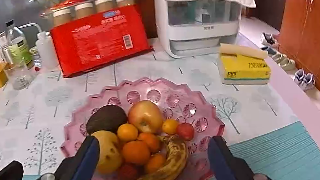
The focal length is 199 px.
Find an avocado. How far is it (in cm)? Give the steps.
Pixel: (106, 118)
Edge pixels: (88, 119), (127, 118)
Size in pixels = √((127 − 88)² + (119 − 118)²) = 39 px
Actual size ≈ 7.3 cm
Distance = focal length × actual size / size in pixels = 199 × 7.3 / 39 = 37.2 cm
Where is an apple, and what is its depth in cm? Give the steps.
Pixel: (146, 115)
Edge pixels: (128, 111), (163, 121)
Size in pixels = √((163 − 128)² + (121 − 111)²) = 36 px
Actual size ≈ 6.7 cm
Distance = focal length × actual size / size in pixels = 199 × 6.7 / 36 = 37.0 cm
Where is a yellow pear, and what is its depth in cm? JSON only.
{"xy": [109, 151], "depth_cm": 27.9}
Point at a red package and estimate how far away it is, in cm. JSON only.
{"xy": [101, 41], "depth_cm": 55.5}
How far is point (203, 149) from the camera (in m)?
0.31
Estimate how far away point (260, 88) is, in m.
0.48
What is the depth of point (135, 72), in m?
0.57
